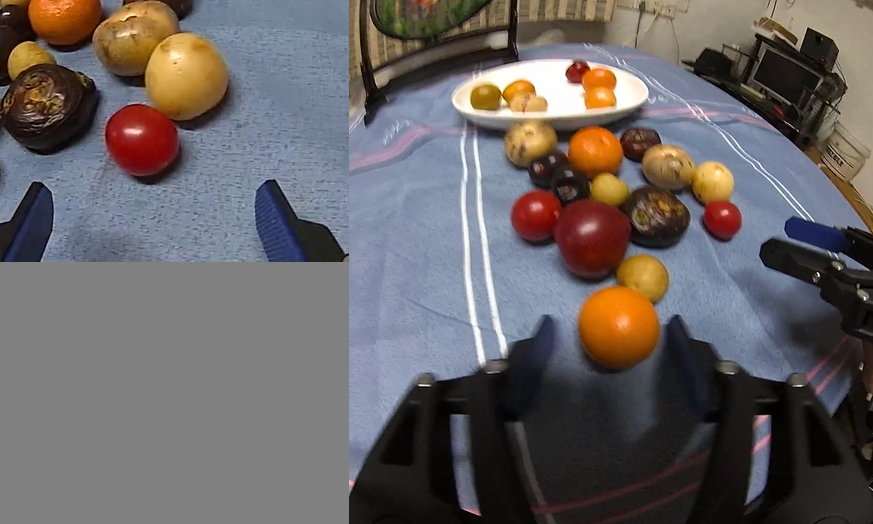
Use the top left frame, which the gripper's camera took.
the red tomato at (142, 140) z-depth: 149 mm.
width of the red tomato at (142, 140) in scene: 31 mm.
